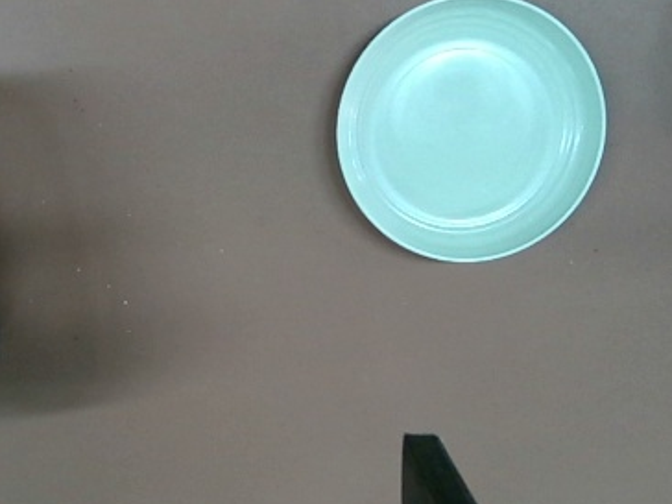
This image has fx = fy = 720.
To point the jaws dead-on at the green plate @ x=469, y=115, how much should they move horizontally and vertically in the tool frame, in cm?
Shift 18.4 cm to the right and 8.0 cm up.
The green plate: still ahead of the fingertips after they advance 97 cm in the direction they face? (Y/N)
N
